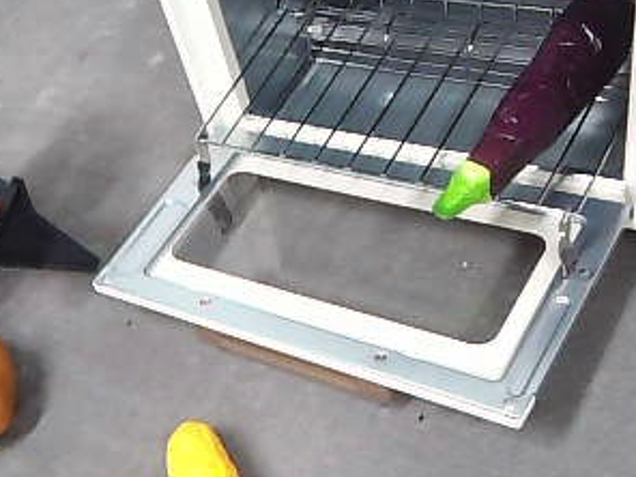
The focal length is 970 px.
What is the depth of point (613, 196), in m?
0.55
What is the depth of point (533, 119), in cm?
51.6
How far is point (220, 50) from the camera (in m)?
0.64
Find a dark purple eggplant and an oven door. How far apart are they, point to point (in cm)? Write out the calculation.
Dark purple eggplant: pixel (548, 89), depth ≈ 51.9 cm
Oven door: pixel (359, 273), depth ≈ 63.7 cm
Difference across the image ≈ 11.7 cm
Depth difference = 63.7 - 51.9 = 11.8 cm
Total distance = √(difference across the image² + depth difference²) = √(11.7² + 11.8²) = 16.6 cm
